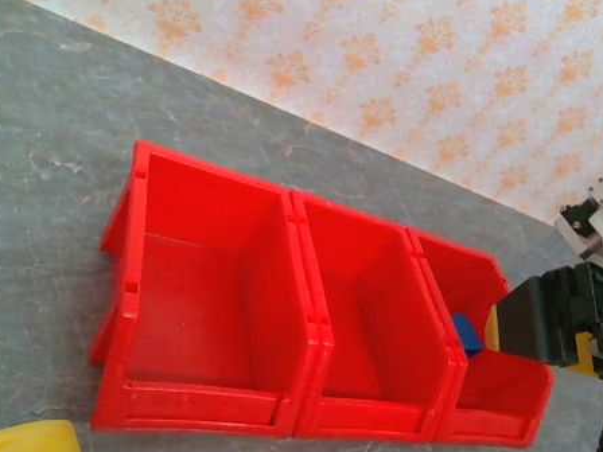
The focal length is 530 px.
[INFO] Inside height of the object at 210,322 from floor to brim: 7.7 cm
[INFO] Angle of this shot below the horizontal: 36 deg
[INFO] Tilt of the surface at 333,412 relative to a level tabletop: 52 deg
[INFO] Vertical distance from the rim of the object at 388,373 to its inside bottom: 7.8 cm
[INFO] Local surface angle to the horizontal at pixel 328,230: 88 deg
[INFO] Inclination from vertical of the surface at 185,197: 0 deg
